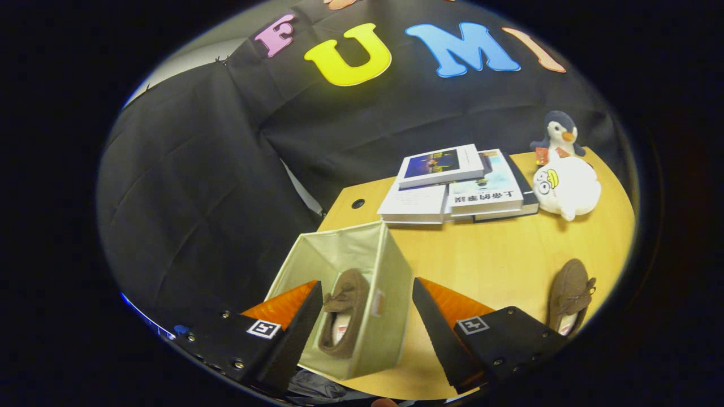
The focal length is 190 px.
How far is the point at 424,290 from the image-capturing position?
11.9 centimetres

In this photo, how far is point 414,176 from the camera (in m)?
0.481

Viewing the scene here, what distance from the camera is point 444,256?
357mm

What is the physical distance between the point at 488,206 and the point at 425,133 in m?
0.446

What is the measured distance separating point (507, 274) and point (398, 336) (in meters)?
0.230

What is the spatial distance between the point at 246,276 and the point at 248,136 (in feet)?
2.549

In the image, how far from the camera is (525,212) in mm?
304

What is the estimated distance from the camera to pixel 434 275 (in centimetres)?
33.7

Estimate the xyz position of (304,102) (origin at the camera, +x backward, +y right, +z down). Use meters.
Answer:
(-0.647, -0.276, -0.545)

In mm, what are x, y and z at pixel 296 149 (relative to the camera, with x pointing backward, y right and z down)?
(-850, -361, -357)

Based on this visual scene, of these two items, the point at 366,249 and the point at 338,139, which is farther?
the point at 338,139

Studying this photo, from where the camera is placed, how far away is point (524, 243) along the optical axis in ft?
0.877

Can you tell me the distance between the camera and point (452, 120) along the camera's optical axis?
552mm

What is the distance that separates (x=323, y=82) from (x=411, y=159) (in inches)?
20.46

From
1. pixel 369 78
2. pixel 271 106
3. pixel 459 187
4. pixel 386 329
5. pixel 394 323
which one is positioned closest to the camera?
pixel 386 329

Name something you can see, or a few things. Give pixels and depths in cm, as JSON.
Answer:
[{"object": "wooden table", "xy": [492, 260], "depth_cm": 28.9}, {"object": "cloth storage box", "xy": [389, 294], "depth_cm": 23.2}]

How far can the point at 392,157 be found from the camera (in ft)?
2.457

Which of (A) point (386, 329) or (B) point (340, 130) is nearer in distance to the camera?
(A) point (386, 329)
